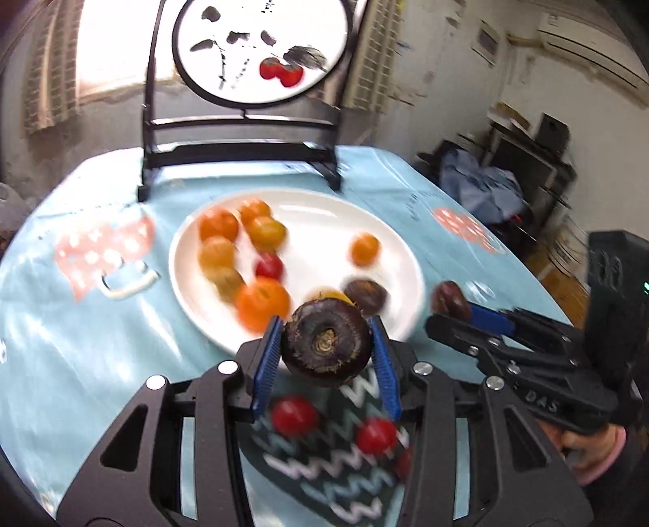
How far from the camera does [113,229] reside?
234mm

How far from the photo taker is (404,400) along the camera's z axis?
0.067 metres

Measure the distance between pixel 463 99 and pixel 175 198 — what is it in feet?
5.165

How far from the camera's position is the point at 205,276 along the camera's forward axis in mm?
211

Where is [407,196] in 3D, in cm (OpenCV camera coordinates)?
(16.5, -12.0, 46.6)

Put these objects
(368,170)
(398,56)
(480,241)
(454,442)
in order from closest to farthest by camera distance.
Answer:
(454,442)
(480,241)
(368,170)
(398,56)

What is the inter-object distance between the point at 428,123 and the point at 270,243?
4.388 ft

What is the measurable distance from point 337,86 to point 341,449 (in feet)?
1.694

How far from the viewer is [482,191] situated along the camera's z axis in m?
0.931

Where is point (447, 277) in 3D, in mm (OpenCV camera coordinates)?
(161, 26, 298)

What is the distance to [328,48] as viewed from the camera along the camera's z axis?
0.994 ft

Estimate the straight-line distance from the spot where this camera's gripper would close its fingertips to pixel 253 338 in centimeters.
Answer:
8.5

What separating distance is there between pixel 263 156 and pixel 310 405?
1.330 feet

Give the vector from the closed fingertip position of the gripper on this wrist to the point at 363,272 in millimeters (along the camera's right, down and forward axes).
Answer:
(44, -18, 149)

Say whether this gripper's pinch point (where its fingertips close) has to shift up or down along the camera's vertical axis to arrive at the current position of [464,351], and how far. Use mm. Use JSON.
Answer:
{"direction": "down", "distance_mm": 20}

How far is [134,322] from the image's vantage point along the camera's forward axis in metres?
0.166

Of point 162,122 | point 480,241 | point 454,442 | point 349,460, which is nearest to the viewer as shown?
point 454,442

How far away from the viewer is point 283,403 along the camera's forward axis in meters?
0.141

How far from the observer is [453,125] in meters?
1.203

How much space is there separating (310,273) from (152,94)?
0.378 m

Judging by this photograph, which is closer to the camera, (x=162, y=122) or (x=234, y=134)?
(x=162, y=122)

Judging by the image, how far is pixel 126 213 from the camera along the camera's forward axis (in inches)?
10.39

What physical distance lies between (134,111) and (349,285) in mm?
1067

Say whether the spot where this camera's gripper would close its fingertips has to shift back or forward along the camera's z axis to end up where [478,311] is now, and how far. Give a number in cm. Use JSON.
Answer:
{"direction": "forward", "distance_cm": 2.8}

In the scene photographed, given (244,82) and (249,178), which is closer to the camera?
(244,82)

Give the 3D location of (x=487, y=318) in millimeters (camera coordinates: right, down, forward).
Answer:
(122, 46, 154)

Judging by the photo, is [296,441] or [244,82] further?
[244,82]
